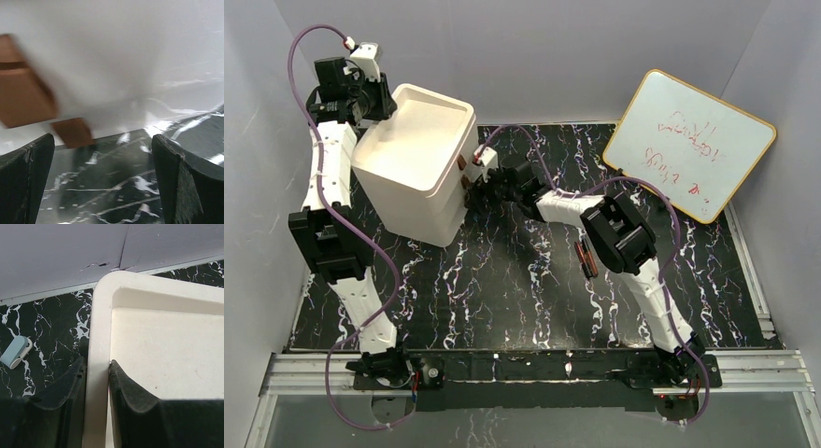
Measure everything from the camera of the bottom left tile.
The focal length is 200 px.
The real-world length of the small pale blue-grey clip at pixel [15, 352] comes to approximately 6.3 centimetres.
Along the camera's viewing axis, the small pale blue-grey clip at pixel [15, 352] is 37.1 centimetres out.
